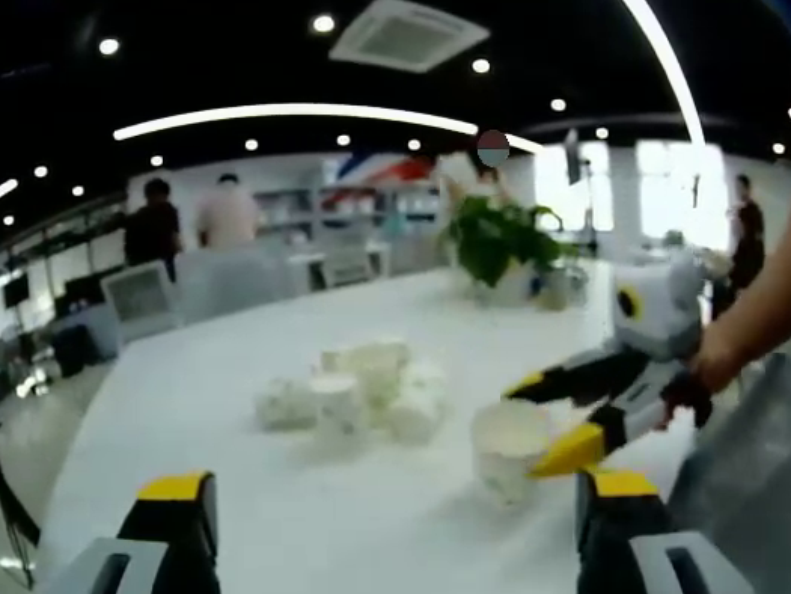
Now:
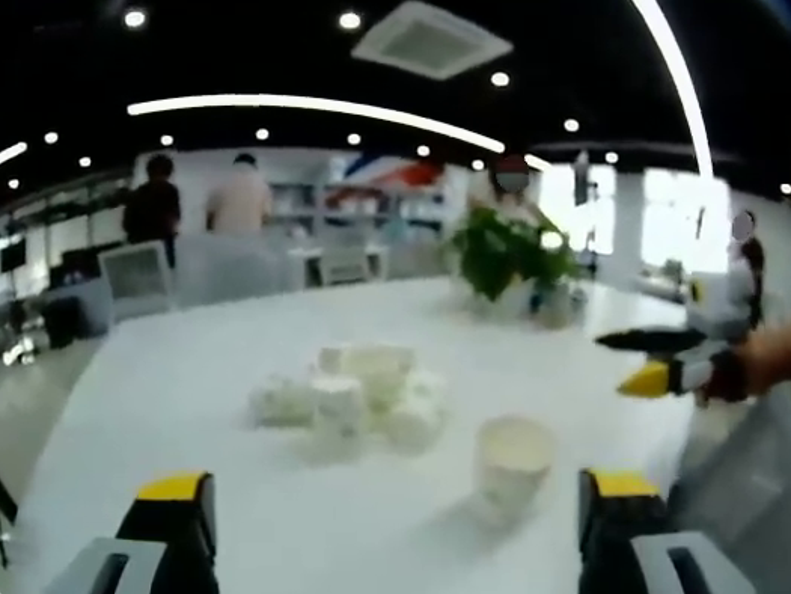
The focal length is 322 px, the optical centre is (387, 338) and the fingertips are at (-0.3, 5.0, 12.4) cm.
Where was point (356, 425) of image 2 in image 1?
[355, 423]
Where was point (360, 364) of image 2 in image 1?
[358, 362]
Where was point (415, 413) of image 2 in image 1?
[414, 407]
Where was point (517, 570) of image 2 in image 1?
[521, 555]
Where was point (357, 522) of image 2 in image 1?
[362, 516]
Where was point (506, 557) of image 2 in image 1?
[510, 544]
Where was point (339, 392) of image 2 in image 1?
[337, 392]
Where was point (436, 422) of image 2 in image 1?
[436, 414]
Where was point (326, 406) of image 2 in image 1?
[327, 407]
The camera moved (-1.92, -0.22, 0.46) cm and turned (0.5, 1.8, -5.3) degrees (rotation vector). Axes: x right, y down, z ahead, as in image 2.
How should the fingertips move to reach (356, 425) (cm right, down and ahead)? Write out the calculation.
Same point in image 1: (355, 423)
Lens distortion: small
Corrected for the turn = (355, 423) rotated by (-0.5, -1.8, 5.3) degrees = (337, 423)
Disparity in x = 337 − 356 = -19 px
Pixels from centre = 337 − 387 = -50 px
Depth = (focal length × move right − pixels from centre × move ahead) / disparity = (322 × (-1.92) − (-50) × 0.46) / (-19) = (-618.24 − (-23)) / (-19) = -595.24 / (-19) = 31.3 cm
Right of the camera ≈ -3.1 cm
Down from the camera ≈ 8.8 cm
From the fingertips = (right, down, depth) − fingertips = (-3.1, 8.8, 31.3) − (-0.3, 5.0, 12.4) = (-2.8, 3.8, 18.9) cm
Between the fingers? no
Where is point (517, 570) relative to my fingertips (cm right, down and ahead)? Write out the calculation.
Same point in image 1: (521, 555)
Lens distortion: too large to triangulate
Estimated depth ≈ 18.5 cm
Right of the camera ≈ 10.0 cm
Down from the camera ≈ 17.9 cm
From the fingertips = (right, down, depth) − fingertips = (10.0, 17.9, 18.5) − (-0.3, 5.0, 12.4) = (10.3, 12.9, 6.1) cm
Between the fingers? no
